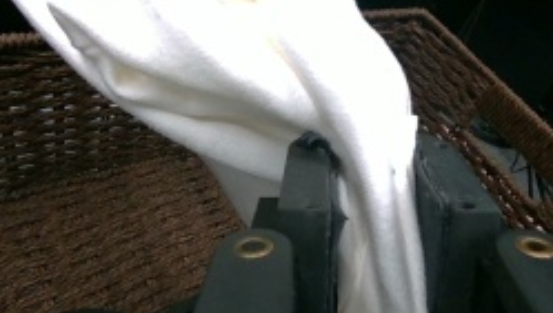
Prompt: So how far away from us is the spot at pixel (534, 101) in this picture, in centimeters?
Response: Looks like 143.3 cm.

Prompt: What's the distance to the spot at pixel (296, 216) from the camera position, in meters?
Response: Close to 0.077 m.

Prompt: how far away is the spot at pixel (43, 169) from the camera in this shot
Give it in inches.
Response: Roughly 12.3 in from the viewpoint.

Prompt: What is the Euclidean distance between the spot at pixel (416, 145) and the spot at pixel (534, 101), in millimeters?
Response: It's about 1554 mm.

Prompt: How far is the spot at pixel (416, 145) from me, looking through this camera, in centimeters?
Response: I'd estimate 10.0 cm.

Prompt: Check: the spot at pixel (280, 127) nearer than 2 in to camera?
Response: No

